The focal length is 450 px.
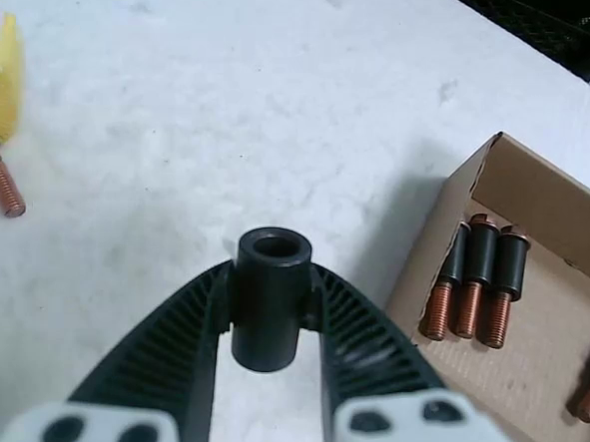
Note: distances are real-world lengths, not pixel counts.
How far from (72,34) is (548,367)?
32.4 centimetres

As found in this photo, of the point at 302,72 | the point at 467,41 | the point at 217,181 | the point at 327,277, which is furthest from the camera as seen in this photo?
the point at 467,41

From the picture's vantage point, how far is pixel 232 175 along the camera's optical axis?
0.245m

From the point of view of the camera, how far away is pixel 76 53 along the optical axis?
25.6 cm

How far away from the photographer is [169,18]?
0.952 feet

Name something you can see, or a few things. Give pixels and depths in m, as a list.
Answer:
- black sleeve [271,322]: 0.126 m

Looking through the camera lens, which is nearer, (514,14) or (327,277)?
(327,277)

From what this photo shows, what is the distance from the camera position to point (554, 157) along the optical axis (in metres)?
0.332

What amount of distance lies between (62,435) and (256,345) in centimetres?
6.5

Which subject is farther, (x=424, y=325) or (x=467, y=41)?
(x=467, y=41)

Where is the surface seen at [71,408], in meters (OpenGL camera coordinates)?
(-0.037, -0.031, -0.076)

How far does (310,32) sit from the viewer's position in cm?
32.4

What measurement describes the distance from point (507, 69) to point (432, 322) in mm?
251

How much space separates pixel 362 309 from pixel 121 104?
19.5 cm

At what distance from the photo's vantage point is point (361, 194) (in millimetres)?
264

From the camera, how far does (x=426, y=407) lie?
80 millimetres

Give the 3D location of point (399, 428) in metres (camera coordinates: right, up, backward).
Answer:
(0.017, -0.034, -0.075)

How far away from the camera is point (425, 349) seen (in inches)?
8.87
